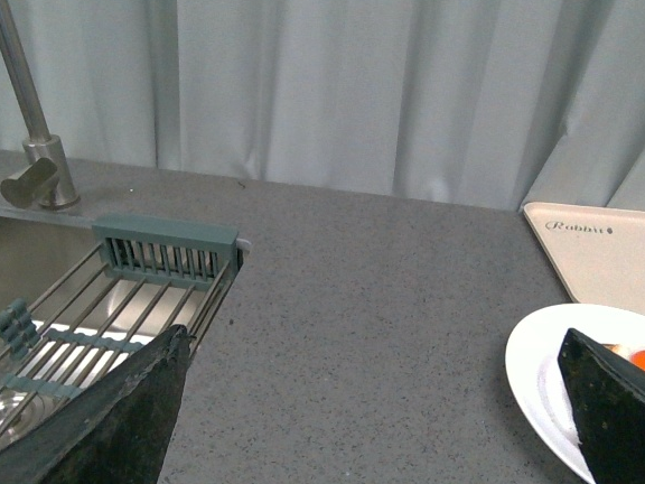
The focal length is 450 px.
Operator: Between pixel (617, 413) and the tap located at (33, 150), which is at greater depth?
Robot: the tap located at (33, 150)
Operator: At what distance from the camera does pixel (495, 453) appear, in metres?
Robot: ~0.336 metres
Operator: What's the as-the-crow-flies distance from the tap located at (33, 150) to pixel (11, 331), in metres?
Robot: ~0.255 metres
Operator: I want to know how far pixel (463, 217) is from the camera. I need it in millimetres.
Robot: ~675 millimetres
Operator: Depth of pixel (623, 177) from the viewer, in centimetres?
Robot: ~66.8 centimetres
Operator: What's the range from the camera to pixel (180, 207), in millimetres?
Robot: ~657 millimetres
